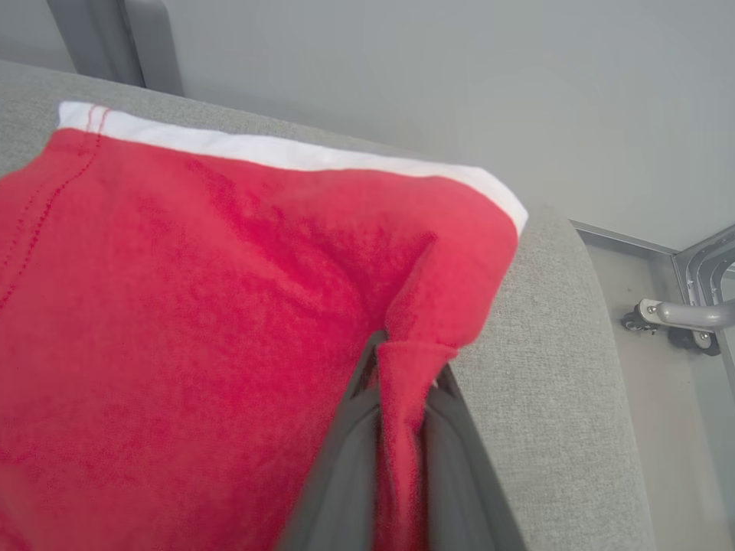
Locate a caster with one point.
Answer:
[679,322]

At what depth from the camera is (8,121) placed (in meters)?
0.195

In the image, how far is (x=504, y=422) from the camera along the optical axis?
18.0cm

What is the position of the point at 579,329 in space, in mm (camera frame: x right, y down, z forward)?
(133, 34, 226)

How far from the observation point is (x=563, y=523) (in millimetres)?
165

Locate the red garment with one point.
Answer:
(174, 330)

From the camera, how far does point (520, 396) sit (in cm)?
19.1

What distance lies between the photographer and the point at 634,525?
17.7 centimetres

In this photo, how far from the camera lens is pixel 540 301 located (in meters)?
0.228

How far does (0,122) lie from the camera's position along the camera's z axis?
0.636 ft

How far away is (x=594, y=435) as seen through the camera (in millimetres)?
194
